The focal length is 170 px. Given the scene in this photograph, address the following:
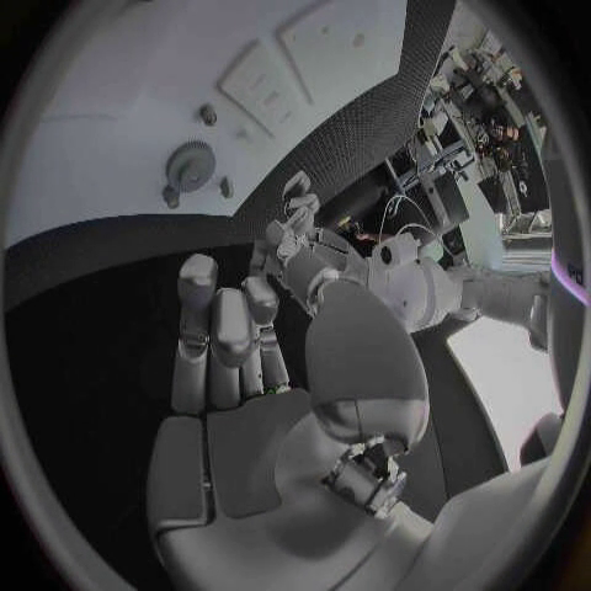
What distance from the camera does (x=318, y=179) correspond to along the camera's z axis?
0.412 meters

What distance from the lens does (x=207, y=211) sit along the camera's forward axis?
26.5cm

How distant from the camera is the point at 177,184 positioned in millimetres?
155

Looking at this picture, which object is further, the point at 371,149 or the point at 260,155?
the point at 371,149

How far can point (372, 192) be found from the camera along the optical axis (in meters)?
1.159

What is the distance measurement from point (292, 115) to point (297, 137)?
2.04 inches

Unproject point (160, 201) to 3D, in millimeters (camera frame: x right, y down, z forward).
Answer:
(-176, -102, 170)

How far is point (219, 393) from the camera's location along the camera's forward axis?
0.084m

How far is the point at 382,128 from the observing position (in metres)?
0.290

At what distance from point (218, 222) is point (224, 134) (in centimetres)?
19.6

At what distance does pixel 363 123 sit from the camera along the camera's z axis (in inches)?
10.02

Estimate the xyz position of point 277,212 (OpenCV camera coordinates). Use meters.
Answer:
(-0.038, -0.197, 0.471)

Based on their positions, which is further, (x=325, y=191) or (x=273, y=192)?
(x=325, y=191)

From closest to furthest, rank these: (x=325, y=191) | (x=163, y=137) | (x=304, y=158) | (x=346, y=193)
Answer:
(x=163, y=137) → (x=304, y=158) → (x=325, y=191) → (x=346, y=193)

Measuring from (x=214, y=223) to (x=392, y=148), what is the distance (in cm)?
57.5

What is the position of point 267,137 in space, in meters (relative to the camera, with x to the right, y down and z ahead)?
(-0.032, -0.179, 0.194)

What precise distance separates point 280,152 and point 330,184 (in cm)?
30.1

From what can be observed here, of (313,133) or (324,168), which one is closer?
(313,133)

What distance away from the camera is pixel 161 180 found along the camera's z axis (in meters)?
0.146

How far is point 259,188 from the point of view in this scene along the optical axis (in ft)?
1.014

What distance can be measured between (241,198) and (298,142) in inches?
5.48

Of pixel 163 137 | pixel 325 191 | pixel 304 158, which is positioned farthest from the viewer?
pixel 325 191

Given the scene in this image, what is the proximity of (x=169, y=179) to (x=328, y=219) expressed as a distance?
1.402 meters
